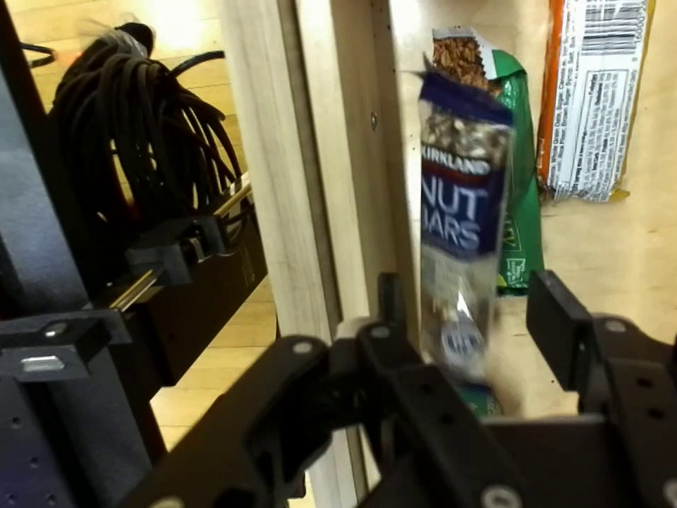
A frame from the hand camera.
Prompt: How far is the spot at 403,49 from me, looking through this camera? Measure in centimeters. Round it. Answer in a sentence.
Response: The distance between the lens and the spot at 403,49 is 25 cm.

Prompt: How far back from the lens is the green snack wrapper at pixel 522,233? Measure in centimeters. Round it. Answer in a sentence.
Response: The depth at the green snack wrapper at pixel 522,233 is 24 cm.

Prompt: Camera distance of the spot at 22,190? Measure in centimeters. Round it. Answer in a sentence.
Response: The spot at 22,190 is at a depth of 23 cm.

Prompt: Which one is closer up, the spot at 360,305 or the spot at 669,164? Answer in a sentence.
Response: Of the spot at 360,305 and the spot at 669,164, the lower depth value goes to the spot at 360,305.

Prompt: Tell me the distance from the camera to the spot at 618,168. Measure in centimeters. Round it. Answer in a sentence.
Response: The spot at 618,168 lies at roughly 23 cm from the camera.

